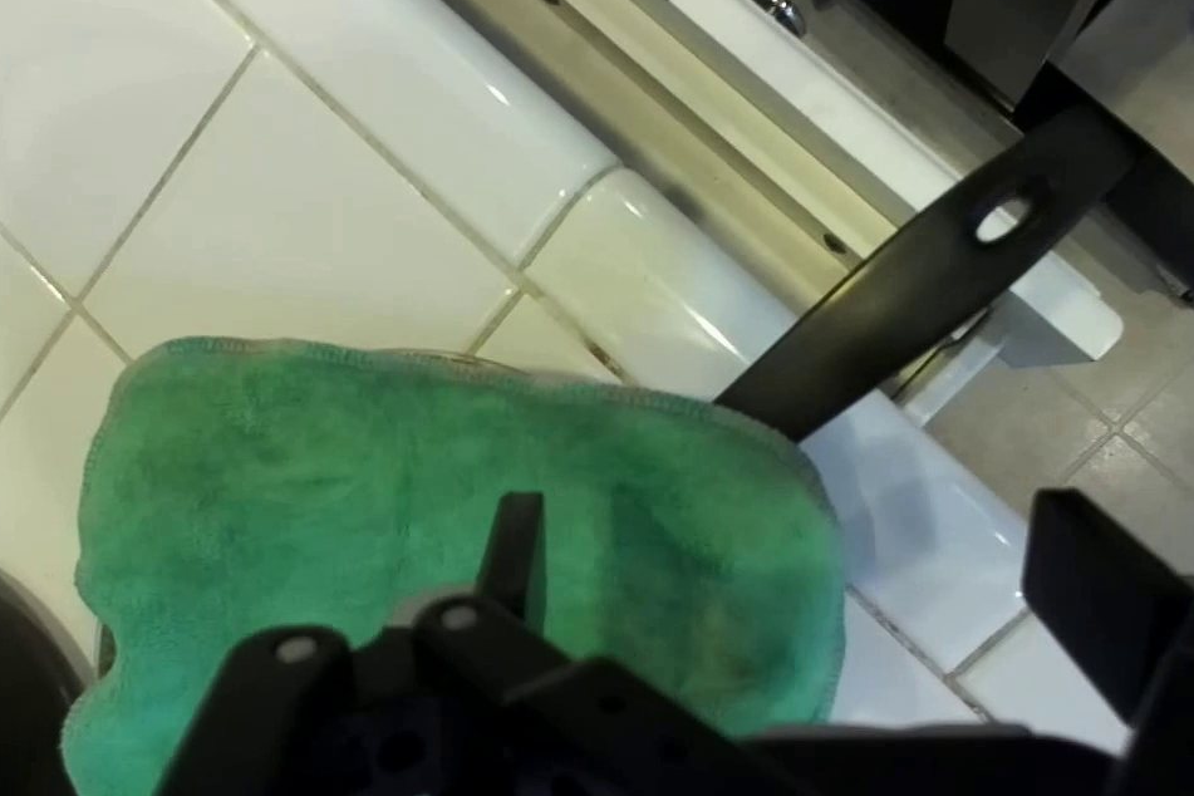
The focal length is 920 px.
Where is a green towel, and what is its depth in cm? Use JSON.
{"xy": [363, 520], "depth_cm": 21.1}
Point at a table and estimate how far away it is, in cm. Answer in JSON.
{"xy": [311, 216], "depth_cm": 27.8}
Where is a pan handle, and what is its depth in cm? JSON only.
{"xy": [915, 294], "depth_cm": 18.8}
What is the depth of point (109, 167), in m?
0.296
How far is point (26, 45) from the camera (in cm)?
30.2
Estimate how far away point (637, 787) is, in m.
0.080
